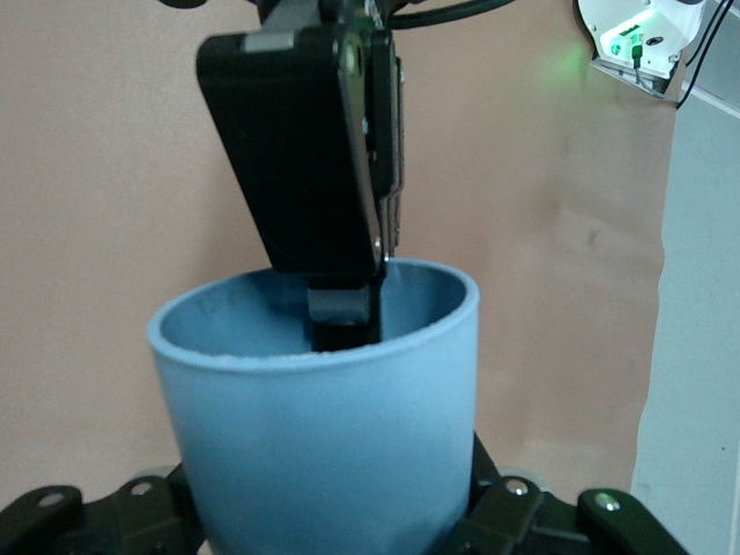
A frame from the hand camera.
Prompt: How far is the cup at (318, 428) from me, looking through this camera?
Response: Close to 8.4 cm.

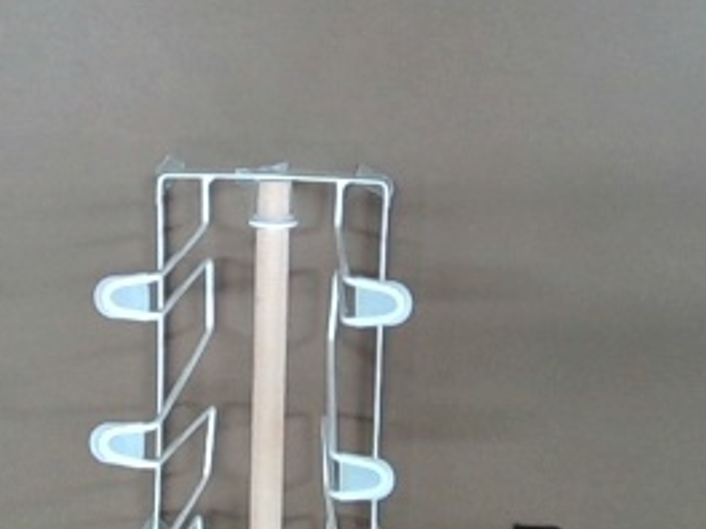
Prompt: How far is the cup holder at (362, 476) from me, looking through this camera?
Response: Close to 46.6 cm.

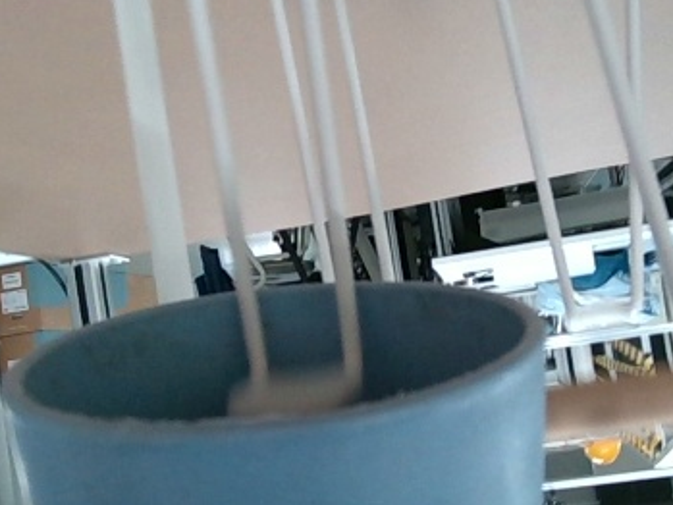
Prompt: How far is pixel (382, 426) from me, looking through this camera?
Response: Close to 8.1 cm.

